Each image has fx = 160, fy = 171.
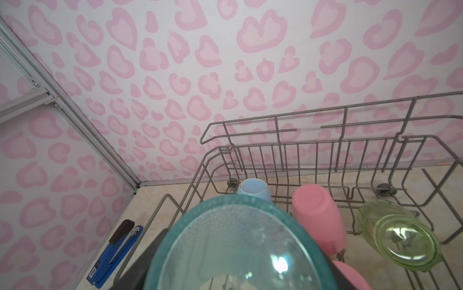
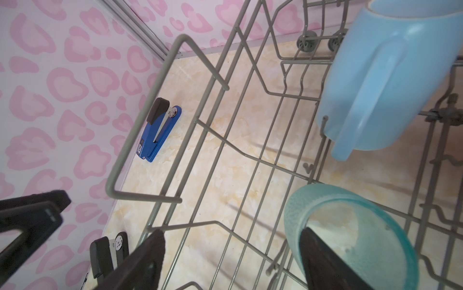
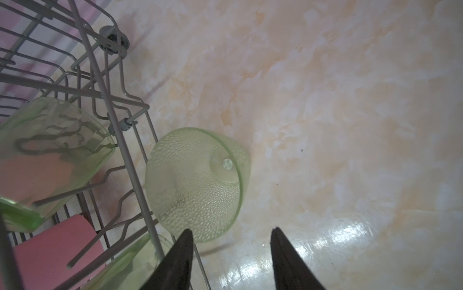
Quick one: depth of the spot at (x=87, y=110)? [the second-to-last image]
Its depth is about 422 mm.
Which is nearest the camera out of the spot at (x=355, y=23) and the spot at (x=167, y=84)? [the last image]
That would be the spot at (x=355, y=23).
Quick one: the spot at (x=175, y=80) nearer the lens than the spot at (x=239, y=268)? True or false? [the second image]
false
